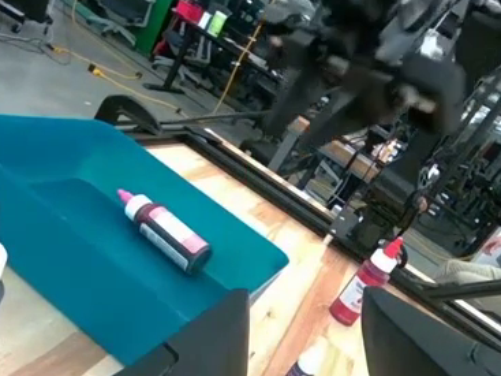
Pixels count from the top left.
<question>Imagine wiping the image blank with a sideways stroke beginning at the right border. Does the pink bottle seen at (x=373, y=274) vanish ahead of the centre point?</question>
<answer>yes</answer>
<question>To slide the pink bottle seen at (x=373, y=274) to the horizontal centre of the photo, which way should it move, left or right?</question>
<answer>left</answer>
